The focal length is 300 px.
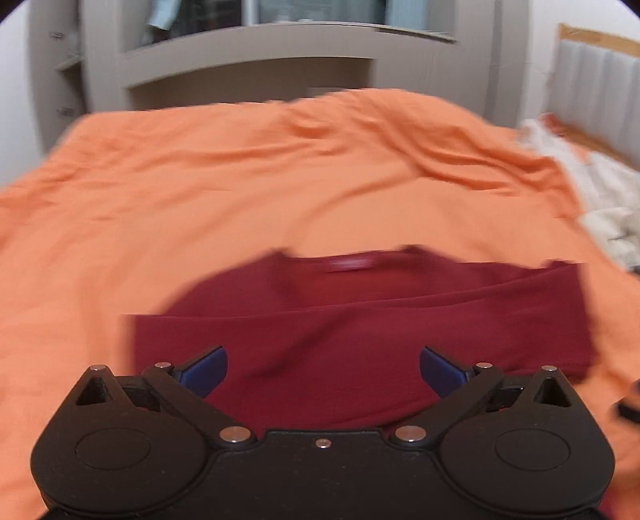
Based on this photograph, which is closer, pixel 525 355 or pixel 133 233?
pixel 525 355

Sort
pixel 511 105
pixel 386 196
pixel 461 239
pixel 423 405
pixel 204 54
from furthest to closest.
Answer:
pixel 511 105 → pixel 204 54 → pixel 386 196 → pixel 461 239 → pixel 423 405

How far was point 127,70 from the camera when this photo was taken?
3.474 feet

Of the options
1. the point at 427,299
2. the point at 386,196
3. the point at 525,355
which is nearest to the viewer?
the point at 525,355

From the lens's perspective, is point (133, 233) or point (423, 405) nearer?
point (423, 405)

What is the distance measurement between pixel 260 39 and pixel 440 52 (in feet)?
3.10

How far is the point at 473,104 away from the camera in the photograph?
4.545 feet

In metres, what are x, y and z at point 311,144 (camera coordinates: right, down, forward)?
(-0.029, -0.290, 0.619)

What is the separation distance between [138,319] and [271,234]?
0.684 feet

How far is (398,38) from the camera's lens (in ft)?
3.75

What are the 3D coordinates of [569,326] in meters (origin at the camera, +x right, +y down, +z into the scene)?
(0.272, 0.057, 0.245)

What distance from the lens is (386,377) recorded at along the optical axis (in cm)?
22.7

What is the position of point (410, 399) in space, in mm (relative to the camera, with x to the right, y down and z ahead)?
(66, 96, 211)

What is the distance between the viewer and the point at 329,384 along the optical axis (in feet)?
0.72

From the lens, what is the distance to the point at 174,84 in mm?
1301

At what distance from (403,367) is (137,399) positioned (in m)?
0.20

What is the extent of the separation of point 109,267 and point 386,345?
0.38m

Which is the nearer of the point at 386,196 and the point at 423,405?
the point at 423,405

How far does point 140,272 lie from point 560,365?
0.50 meters

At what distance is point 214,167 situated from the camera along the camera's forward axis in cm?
58.8

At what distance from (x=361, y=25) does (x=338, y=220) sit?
1.35 m

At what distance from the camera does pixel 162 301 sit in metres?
0.31

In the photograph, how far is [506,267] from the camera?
328 millimetres
